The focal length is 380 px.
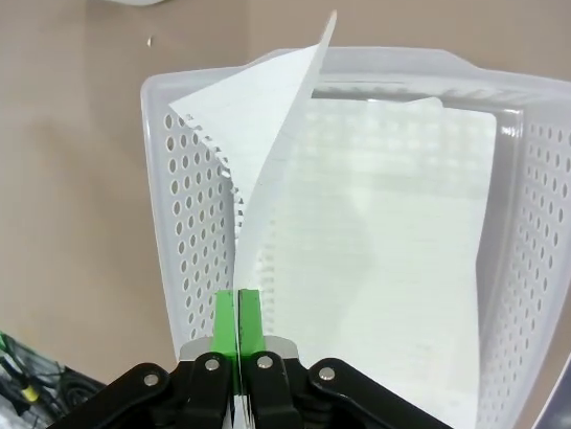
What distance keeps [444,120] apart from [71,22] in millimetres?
300

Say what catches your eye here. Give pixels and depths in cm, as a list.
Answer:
- white perforated basket (184, 228): 21.6 cm

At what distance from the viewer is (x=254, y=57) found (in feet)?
0.755

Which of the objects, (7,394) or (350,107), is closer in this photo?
(350,107)

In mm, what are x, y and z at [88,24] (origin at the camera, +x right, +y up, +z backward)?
(-160, 158, -255)

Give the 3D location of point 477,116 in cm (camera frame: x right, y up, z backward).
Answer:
(11.3, 5.8, -19.9)

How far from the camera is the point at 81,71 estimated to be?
269mm

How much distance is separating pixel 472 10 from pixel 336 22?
0.275 feet

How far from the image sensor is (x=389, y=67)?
0.476ft

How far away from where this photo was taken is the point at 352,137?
22.4 cm

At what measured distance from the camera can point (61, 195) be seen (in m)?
0.315

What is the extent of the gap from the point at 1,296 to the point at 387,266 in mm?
495

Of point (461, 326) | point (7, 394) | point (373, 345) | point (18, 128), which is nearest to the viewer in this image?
point (461, 326)

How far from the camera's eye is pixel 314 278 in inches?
10.18

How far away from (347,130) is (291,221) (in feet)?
0.231

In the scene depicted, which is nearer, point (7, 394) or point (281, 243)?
point (281, 243)

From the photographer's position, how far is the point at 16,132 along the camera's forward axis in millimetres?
312

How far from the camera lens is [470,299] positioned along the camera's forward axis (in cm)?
22.9
